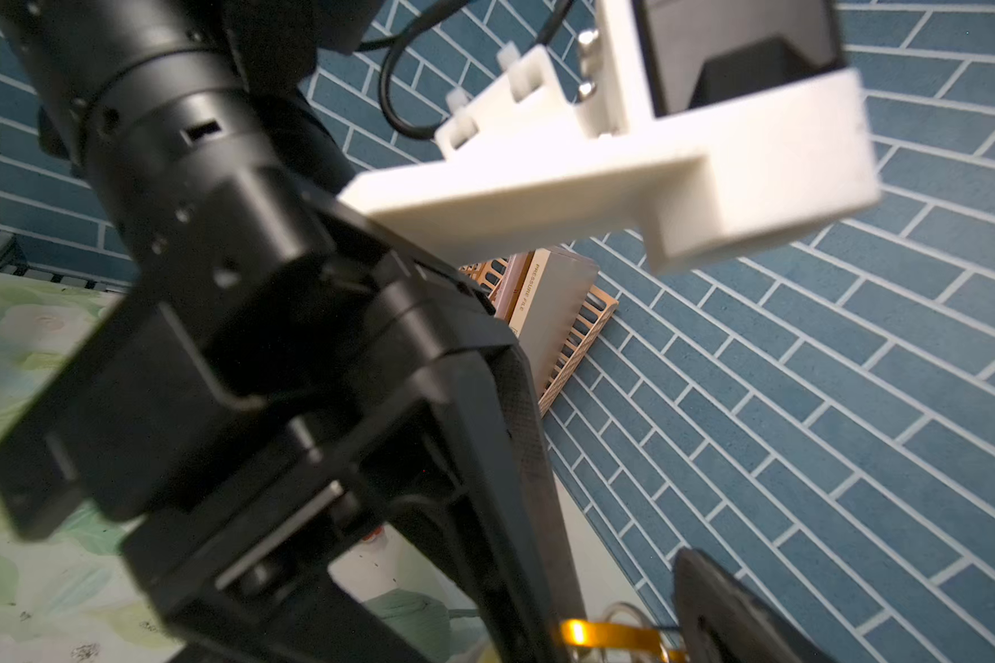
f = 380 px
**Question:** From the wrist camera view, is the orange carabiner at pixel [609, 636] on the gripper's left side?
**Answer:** no

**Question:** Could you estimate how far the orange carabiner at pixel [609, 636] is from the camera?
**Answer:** around 9.2 cm

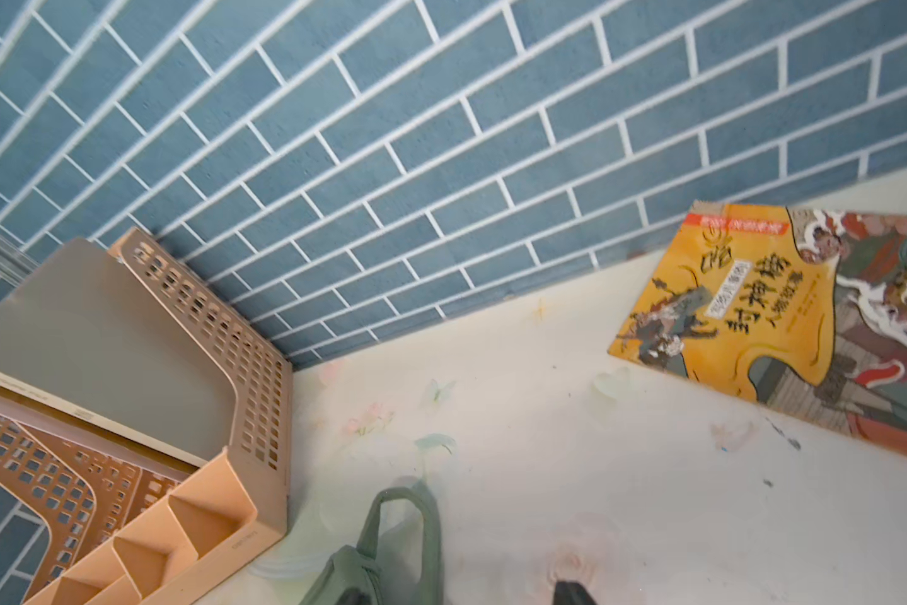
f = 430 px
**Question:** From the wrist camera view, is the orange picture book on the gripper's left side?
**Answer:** no

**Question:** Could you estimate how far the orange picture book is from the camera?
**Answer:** around 31.3 cm

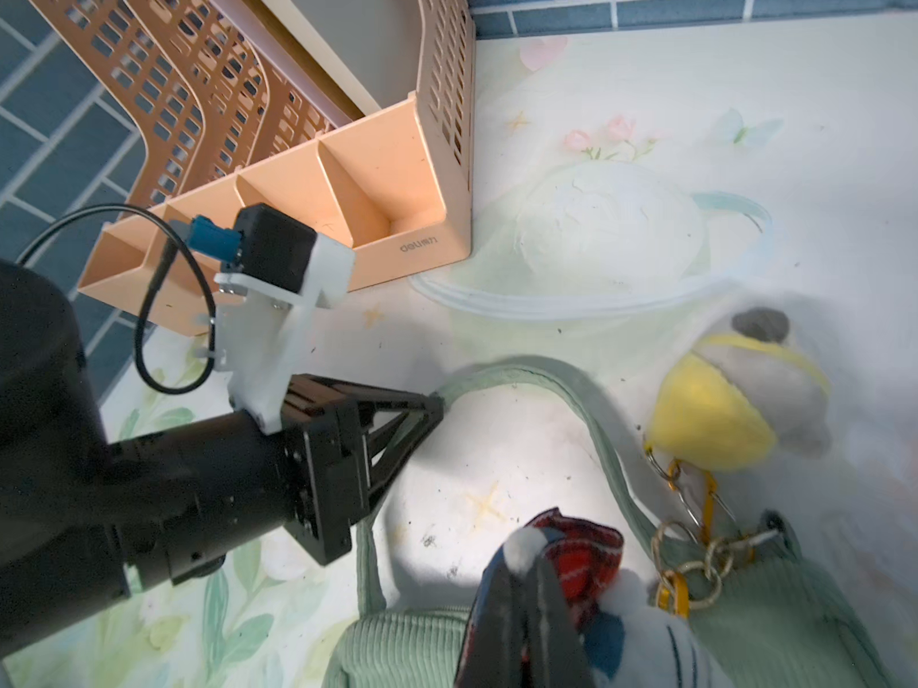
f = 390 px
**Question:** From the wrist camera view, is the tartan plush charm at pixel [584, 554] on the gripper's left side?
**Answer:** no

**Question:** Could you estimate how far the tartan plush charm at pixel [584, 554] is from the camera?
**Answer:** around 9.2 cm

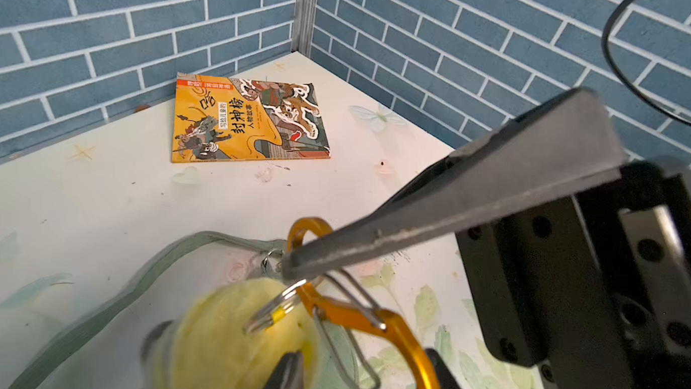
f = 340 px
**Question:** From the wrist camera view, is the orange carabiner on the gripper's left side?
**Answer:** no

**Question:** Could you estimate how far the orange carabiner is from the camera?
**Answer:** around 7.7 cm

